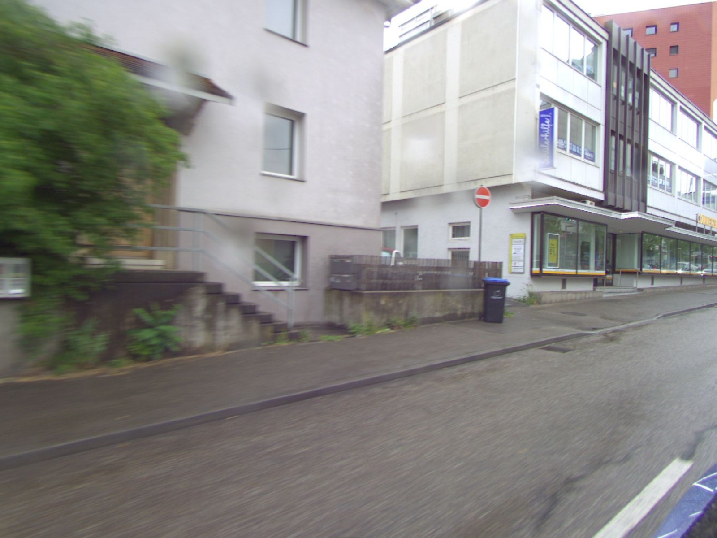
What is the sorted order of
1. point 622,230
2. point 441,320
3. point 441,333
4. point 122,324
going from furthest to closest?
point 622,230 > point 441,320 > point 441,333 > point 122,324

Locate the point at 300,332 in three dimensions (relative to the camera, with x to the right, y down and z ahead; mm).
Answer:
(-1044, 1090, 7962)

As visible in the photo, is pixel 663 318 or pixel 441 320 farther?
pixel 663 318

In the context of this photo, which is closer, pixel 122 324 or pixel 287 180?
pixel 122 324

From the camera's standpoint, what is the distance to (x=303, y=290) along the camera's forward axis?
959cm

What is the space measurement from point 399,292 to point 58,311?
614 cm

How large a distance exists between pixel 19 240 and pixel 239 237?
408 centimetres

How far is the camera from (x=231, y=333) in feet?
23.2

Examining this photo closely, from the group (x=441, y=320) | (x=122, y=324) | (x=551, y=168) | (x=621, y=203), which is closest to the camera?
(x=122, y=324)

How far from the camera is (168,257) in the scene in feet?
25.8

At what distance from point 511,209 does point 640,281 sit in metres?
10.2

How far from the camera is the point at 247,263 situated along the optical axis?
26.9ft

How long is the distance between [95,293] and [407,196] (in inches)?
622

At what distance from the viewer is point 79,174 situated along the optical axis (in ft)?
15.8

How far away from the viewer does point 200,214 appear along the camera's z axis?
22.3 ft

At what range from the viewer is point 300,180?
31.2 ft

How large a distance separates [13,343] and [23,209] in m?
2.22

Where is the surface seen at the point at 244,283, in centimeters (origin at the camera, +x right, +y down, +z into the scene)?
(-225, 27, 868)

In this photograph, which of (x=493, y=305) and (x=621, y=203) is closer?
(x=493, y=305)

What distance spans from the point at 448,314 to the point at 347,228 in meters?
3.11

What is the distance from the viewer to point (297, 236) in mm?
9890

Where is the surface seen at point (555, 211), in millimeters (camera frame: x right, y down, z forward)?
(7059, -2000, 16120)

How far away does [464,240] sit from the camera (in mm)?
18271
